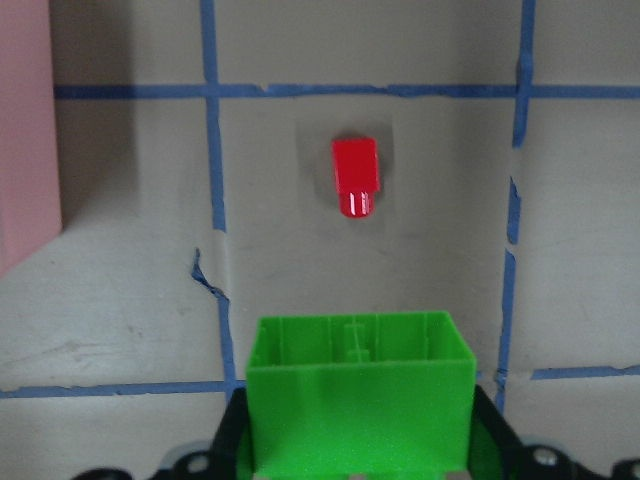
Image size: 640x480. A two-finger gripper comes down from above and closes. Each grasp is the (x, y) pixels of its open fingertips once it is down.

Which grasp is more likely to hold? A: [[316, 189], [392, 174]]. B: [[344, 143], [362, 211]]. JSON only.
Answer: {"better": "A", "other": "too_narrow"}

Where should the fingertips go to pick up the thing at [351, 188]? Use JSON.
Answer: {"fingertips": [[318, 181], [387, 174]]}

